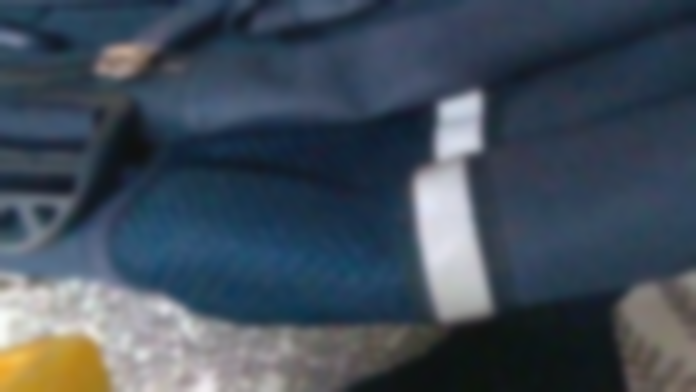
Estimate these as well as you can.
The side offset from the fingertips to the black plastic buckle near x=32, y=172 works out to 3.5 inches to the left.
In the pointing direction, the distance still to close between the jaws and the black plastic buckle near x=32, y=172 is 2.3 inches.
